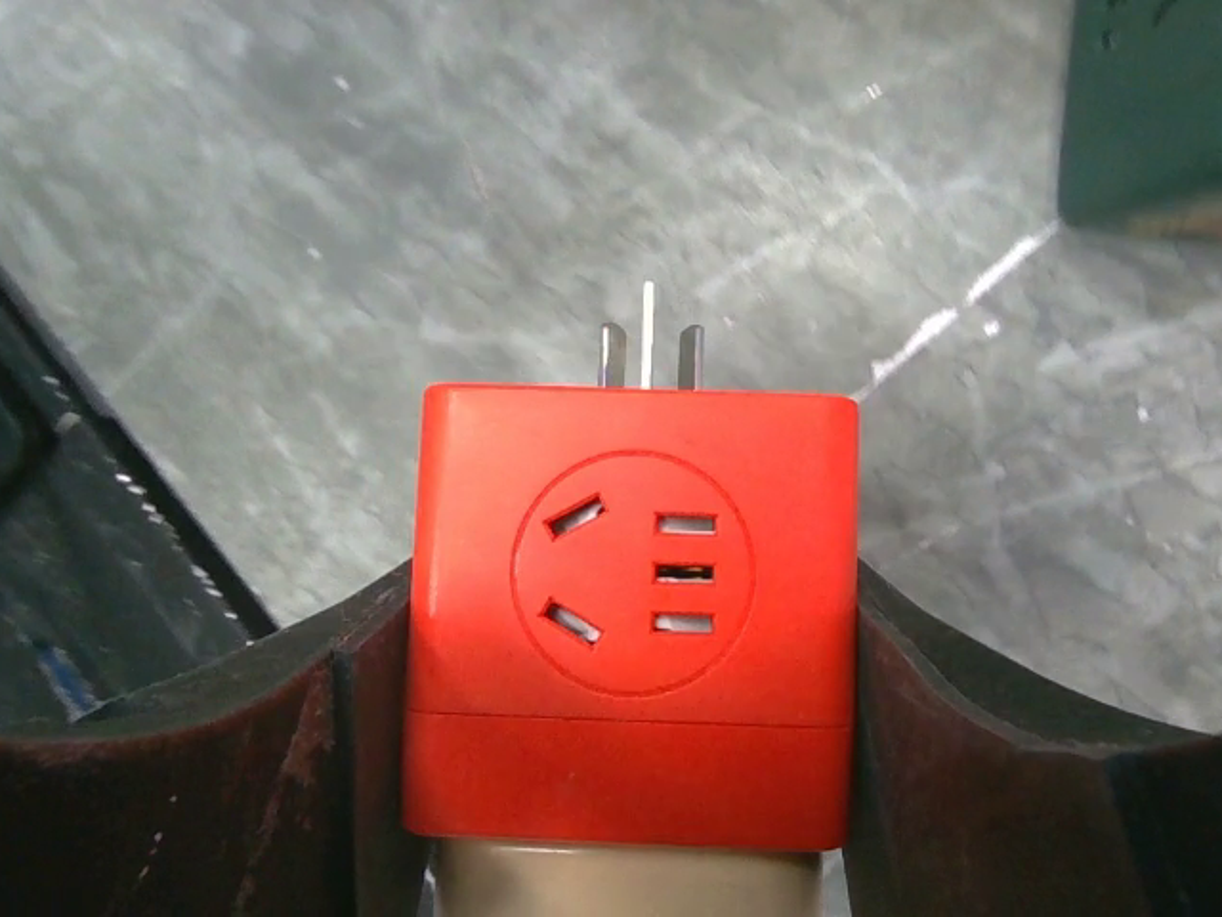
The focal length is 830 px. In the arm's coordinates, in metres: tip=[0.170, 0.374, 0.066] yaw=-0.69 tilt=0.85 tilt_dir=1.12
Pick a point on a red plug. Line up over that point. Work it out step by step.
Red plug: at (632, 669)
Where the gripper would land: (641, 558)
Error right in the picture ≈ 0.011 m
Error up in the picture ≈ -0.007 m
Picture right, in the arm's axes = (cos(yaw), sin(yaw)) = (cos(-0.69), sin(-0.69)) = (0.771, -0.637)
Picture up, in the arm's axes = (-sin(yaw), cos(yaw)) = (0.637, 0.771)
Move = error right · picture right + error up · picture up = 0.011 · (0.771, -0.637) + (-0.007) · (0.637, 0.771) = (0.004, -0.012) m
Target = tip + move = (0.170, 0.374) + (0.004, -0.012) = (0.174, 0.362) m
Length of the move = √(0.004² + (-0.012)²) = 0.013 m
Lined up before the move (within 0.02 m)? 0.013 < 0.02, so yes
